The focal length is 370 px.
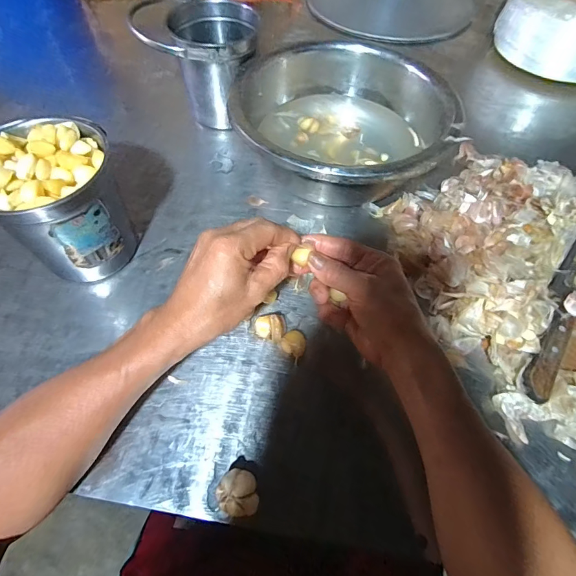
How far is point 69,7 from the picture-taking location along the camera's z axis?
91.6cm

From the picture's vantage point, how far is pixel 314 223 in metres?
0.496

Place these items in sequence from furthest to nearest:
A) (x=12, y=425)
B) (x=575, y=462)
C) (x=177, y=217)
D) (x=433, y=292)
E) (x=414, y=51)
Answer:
(x=414, y=51)
(x=177, y=217)
(x=433, y=292)
(x=575, y=462)
(x=12, y=425)

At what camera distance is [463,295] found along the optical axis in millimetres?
413

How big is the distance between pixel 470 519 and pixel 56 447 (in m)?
0.312

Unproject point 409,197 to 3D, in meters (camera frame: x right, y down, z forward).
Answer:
(0.164, -0.121, 0.502)

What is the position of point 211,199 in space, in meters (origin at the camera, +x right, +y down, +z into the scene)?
(-0.106, -0.124, 0.523)

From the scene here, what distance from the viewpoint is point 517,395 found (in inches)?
14.51

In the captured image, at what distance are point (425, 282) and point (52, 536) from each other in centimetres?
110.7

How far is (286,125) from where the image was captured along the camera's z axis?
56.9 centimetres

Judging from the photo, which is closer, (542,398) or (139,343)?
(139,343)

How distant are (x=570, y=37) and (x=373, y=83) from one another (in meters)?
0.355

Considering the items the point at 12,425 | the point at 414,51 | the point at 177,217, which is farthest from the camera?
the point at 414,51

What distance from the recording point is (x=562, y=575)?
241 millimetres

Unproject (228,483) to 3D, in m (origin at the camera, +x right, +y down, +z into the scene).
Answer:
(-0.049, 0.160, 0.306)

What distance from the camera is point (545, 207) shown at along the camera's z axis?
466 millimetres

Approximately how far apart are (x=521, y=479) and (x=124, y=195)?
0.539 metres

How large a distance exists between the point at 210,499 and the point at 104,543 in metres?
0.848

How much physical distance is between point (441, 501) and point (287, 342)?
193mm

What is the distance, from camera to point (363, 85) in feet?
1.853

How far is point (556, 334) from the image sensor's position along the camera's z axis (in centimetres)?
39.2

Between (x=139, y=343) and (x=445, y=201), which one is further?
(x=445, y=201)

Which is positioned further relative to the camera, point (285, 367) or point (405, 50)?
point (405, 50)
